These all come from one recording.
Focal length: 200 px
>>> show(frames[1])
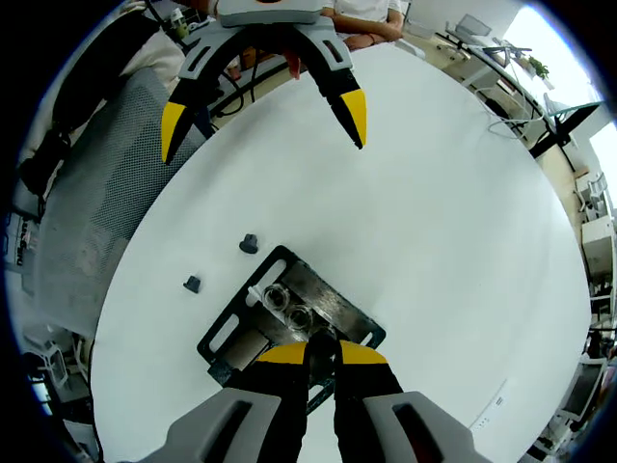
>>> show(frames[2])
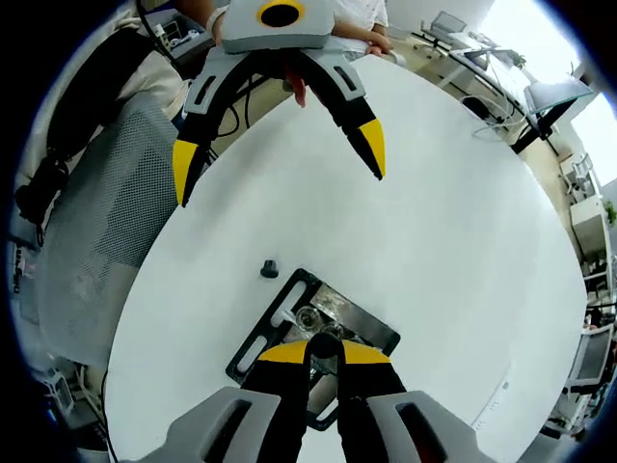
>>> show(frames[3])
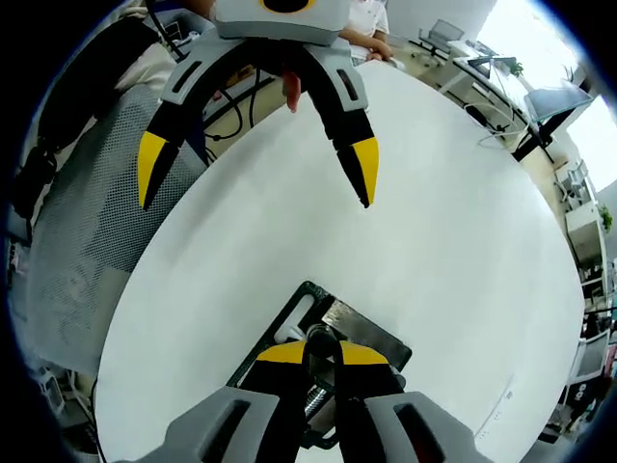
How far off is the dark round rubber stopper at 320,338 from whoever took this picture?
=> 11.9 centimeters
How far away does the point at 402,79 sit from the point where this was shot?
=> 31.8 centimeters
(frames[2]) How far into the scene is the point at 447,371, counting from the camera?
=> 19.0 centimeters
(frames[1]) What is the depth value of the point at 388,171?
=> 21.4 centimeters
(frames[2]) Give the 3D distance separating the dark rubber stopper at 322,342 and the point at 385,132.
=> 28.9 centimeters
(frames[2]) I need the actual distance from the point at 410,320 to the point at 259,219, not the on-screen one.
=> 20.7 centimeters
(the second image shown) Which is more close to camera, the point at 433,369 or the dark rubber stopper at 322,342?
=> the dark rubber stopper at 322,342
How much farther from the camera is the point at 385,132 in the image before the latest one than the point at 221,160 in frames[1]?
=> 4.5 centimeters
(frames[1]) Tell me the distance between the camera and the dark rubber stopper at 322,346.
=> 11.6 centimeters
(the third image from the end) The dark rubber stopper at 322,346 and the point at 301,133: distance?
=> 22.8 centimeters
